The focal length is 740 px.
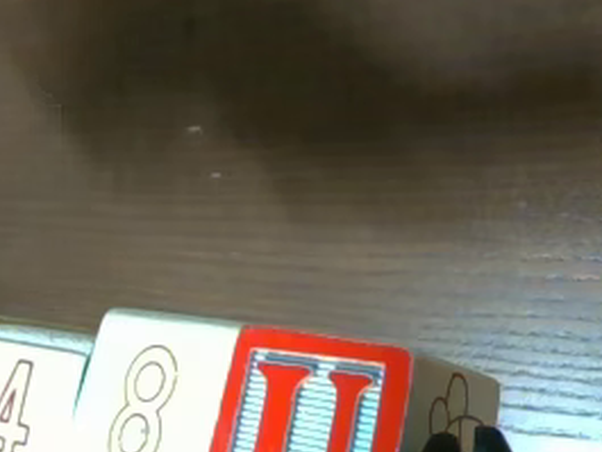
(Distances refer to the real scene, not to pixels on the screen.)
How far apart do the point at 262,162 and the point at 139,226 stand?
58mm

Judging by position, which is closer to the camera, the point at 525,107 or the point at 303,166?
the point at 525,107

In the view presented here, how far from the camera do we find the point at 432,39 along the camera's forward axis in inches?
8.08

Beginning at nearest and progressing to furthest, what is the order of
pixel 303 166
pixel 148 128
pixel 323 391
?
pixel 323 391 < pixel 303 166 < pixel 148 128

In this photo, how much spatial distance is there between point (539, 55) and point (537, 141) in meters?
0.023

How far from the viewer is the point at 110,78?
0.279m

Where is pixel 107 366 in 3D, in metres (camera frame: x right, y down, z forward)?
(-0.029, 0.022, 0.122)

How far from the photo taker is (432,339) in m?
0.210

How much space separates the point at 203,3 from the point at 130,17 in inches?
1.30

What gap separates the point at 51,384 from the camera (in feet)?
0.421

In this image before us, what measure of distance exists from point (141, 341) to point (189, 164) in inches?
5.75

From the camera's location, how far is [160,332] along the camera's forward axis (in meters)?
0.119

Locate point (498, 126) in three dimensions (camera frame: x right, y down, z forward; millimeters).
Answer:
(54, -27, 195)

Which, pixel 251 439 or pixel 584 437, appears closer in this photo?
pixel 251 439

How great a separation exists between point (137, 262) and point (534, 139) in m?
0.151

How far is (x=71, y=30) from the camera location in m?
0.290

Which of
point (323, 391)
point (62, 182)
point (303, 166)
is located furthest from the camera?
point (62, 182)

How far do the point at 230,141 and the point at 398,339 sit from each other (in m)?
0.086

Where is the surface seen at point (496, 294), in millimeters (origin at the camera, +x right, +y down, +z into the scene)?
(54, 19, 198)

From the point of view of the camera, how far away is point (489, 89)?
19.6cm

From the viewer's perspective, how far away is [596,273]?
7.15 inches

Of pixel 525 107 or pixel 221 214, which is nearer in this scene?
pixel 525 107

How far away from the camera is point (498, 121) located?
195 mm
